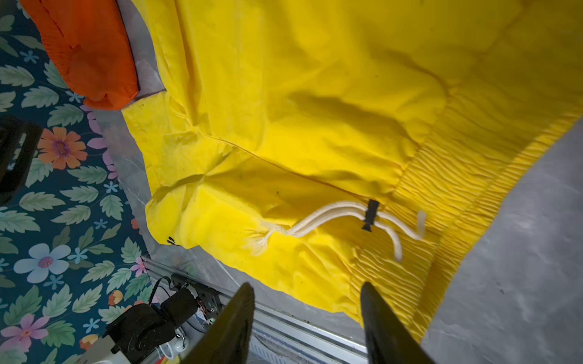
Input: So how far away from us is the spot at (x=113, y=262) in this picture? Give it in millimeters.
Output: ~618 mm
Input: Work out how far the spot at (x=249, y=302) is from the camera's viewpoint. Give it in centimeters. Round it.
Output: ~8 cm
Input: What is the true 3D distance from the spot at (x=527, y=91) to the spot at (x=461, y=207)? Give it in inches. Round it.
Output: ~3 in
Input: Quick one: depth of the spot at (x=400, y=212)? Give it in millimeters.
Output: ~166 mm
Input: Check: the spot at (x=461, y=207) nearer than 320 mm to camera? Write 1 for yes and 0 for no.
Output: 1
